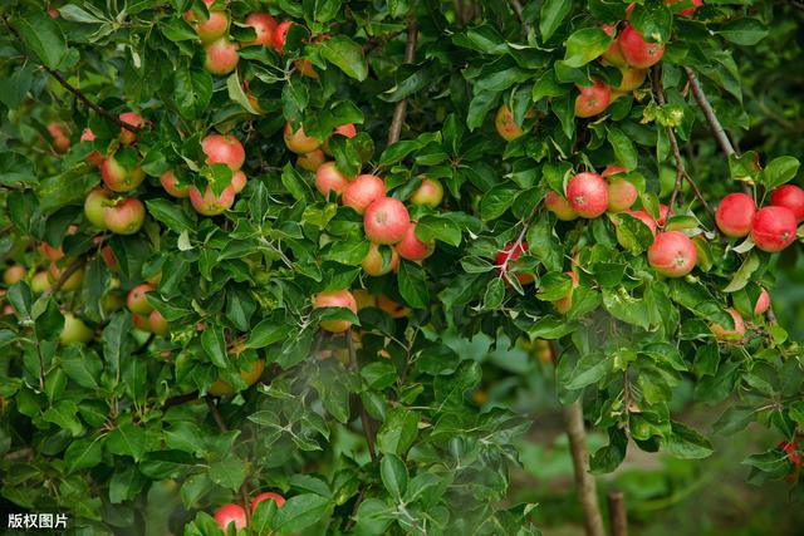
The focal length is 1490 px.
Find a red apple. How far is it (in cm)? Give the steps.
Location: (672, 254)
Edges: (653, 242), (694, 266)
Span in the image = √((694 − 653)² + (266 − 242)²) = 48 px
True span ≈ 5.6 cm
Distance from the camera = focal length × true span ÷ span in the image = 1490 × 5.6 ÷ 48 = 173.8 cm
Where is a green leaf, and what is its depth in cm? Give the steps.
Location: (346, 57)
Edges: (327, 39), (367, 75)
Span in the image = √((367 − 327)² + (75 − 39)²) = 54 px
True span ≈ 6.8 cm
Distance from the camera = focal length × true span ÷ span in the image = 1490 × 6.8 ÷ 54 = 187.6 cm
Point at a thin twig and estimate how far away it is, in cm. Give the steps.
Location: (362, 407)
Edges: (348, 330), (373, 461)
Span in the image = √((373 − 348)² + (461 − 330)²) = 133 px
True span ≈ 17.3 cm
Distance from the camera = focal length × true span ÷ span in the image = 1490 × 17.3 ÷ 133 = 193.8 cm
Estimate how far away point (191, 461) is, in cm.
189.2
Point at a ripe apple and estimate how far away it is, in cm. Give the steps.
Location: (244, 377)
Edges: (211, 394), (264, 365)
Span in the image = √((264 − 211)² + (394 − 365)²) = 60 px
True span ≈ 8.1 cm
Distance from the camera = focal length × true span ÷ span in the image = 1490 × 8.1 ÷ 60 = 201.2 cm
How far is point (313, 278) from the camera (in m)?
1.77
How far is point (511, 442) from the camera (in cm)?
195.2
